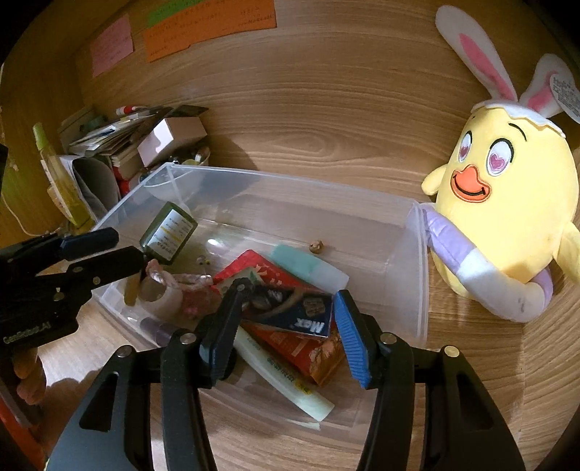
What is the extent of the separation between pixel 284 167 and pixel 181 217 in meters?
0.158

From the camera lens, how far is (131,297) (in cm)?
15.3

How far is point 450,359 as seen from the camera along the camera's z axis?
0.179 ft

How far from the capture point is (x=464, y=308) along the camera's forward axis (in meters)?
0.155

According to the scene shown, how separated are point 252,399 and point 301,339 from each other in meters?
0.060

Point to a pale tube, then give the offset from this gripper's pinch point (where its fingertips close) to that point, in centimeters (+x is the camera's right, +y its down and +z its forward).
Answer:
(283,376), offset (-0.3, 5.1, -0.6)

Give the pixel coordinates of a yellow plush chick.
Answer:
(507, 217)

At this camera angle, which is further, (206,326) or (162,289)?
(162,289)

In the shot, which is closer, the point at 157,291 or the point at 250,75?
the point at 157,291

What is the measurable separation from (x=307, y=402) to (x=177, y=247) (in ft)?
0.561

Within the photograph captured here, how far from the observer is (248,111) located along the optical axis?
0.247 meters

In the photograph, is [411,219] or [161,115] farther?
[161,115]

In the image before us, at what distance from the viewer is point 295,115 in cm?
23.5

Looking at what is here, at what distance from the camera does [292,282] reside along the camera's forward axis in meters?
0.179

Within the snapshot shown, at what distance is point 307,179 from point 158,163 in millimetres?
214

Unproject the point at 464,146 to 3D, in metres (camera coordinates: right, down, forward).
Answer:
(0.149, -0.078, 0.129)

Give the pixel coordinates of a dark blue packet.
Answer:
[293, 307]

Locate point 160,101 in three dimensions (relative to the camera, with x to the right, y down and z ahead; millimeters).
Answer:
(-197, -217, 260)

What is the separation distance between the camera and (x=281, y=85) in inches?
8.35

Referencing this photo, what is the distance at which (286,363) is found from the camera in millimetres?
131
